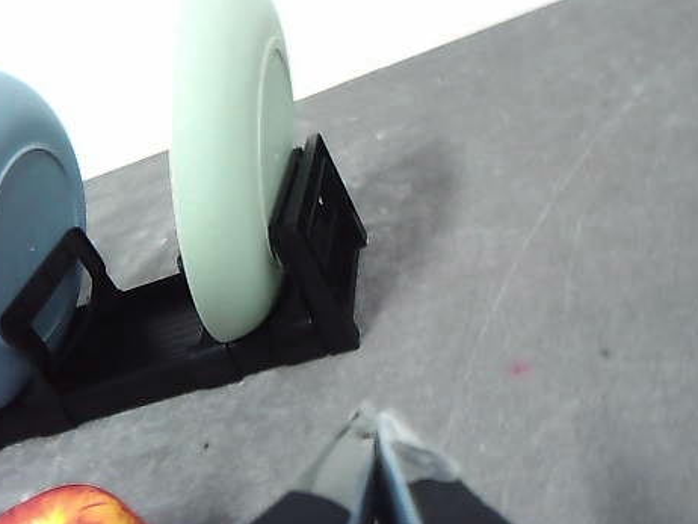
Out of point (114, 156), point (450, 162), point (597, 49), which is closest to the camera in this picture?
point (450, 162)

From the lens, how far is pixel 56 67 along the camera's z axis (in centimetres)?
79.1

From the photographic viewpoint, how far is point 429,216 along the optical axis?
445mm

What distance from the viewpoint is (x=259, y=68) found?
315 mm

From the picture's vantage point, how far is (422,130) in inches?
22.35

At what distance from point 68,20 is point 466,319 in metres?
0.62

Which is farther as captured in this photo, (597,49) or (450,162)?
(597,49)

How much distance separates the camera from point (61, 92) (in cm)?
80.6

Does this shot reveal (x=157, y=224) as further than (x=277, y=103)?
Yes

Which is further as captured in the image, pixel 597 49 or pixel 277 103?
pixel 597 49

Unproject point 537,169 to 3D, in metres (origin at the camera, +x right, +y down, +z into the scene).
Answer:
(0.121, -0.059, 0.438)

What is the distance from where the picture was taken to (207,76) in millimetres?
283

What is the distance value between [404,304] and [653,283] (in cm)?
12.9

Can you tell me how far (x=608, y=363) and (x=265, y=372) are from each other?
0.18 m

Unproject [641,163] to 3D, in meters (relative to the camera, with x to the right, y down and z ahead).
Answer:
(0.170, -0.057, 0.394)

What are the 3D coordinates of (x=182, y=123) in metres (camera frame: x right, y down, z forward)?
(-0.066, -0.055, 0.279)

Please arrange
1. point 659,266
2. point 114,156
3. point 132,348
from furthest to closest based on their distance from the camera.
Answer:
point 114,156 → point 132,348 → point 659,266

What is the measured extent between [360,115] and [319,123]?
0.162 feet

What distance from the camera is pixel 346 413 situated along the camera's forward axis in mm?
322

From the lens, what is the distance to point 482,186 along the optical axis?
44.9 cm

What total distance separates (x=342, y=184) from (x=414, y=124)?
17.6cm

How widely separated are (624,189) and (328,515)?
339 millimetres

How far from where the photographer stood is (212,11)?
29.3cm
